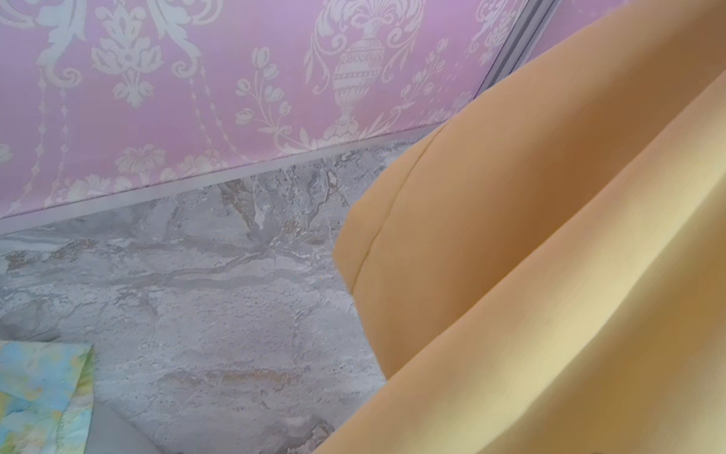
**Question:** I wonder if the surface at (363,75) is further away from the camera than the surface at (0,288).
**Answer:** yes

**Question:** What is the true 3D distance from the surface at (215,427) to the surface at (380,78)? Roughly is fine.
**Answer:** The Euclidean distance from the surface at (215,427) to the surface at (380,78) measures 467mm.

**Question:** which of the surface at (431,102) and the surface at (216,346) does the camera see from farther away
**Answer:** In this photo, of the surface at (431,102) and the surface at (216,346), the more distant one is the surface at (431,102).

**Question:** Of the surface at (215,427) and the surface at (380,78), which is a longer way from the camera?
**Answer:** Looking at the surface at (215,427) and the surface at (380,78), the one further back is the surface at (380,78).

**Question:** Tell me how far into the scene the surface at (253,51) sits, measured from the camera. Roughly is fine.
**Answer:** From where the picture was taken, the surface at (253,51) is about 459mm away.

